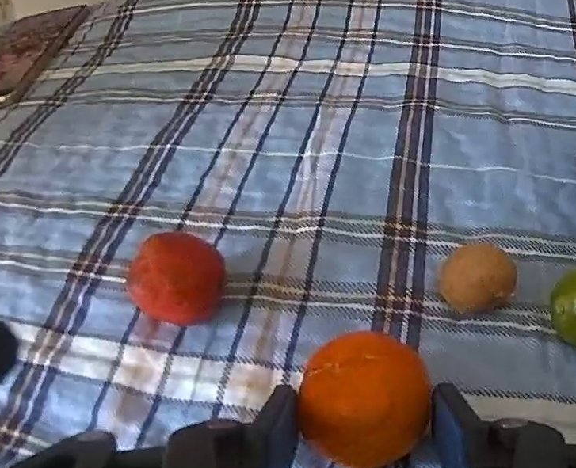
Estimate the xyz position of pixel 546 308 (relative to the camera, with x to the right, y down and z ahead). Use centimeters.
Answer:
(9.0, 2.6, 19.2)

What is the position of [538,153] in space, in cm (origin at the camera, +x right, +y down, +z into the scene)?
(11.8, -3.9, 25.9)

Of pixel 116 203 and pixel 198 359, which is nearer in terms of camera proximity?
pixel 198 359

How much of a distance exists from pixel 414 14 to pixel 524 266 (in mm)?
228

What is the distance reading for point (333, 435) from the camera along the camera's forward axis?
0.424 feet

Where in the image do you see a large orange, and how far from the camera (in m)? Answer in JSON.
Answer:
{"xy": [364, 399], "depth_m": 0.128}

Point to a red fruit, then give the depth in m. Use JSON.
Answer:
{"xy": [178, 276], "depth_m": 0.195}

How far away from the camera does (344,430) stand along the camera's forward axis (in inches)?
5.04

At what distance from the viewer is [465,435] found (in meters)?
0.10

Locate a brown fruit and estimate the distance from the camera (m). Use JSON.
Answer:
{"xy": [477, 278], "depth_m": 0.186}

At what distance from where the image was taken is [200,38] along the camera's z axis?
1.284ft

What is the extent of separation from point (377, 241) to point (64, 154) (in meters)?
0.18

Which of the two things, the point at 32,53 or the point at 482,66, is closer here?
the point at 482,66

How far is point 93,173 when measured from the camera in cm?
29.1

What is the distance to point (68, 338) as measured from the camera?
210mm

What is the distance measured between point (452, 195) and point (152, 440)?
0.507 ft

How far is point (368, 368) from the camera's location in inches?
5.25

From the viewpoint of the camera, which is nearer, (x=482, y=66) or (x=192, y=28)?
(x=482, y=66)

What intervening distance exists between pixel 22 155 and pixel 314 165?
6.84 inches

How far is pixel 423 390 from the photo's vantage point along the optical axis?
0.13 meters
